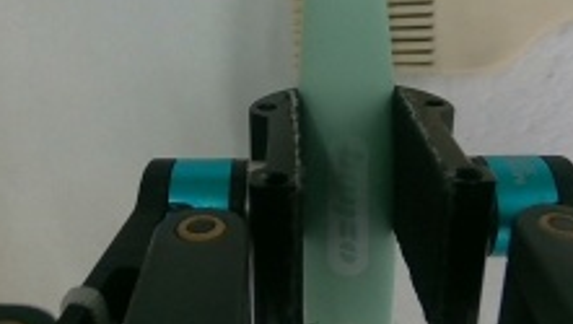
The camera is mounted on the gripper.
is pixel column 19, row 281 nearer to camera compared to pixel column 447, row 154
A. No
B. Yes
A
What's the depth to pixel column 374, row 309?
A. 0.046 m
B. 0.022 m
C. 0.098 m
C
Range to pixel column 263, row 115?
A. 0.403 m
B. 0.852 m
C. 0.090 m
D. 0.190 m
C
